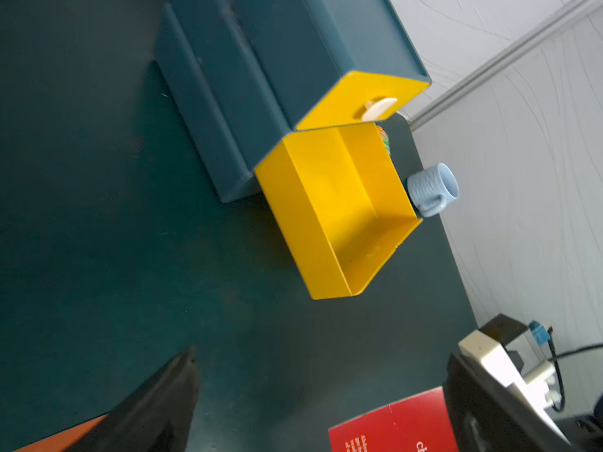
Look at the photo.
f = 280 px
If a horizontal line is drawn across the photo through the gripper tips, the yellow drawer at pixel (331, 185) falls above it.
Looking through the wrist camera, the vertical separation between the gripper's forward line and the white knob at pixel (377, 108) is 0.053 m up.
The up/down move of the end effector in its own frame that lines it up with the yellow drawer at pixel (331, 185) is 0.043 m down.
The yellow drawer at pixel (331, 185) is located 0.292 m from the end effector's fingertips.
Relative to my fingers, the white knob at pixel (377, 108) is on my right.
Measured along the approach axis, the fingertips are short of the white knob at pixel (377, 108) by 0.250 m.
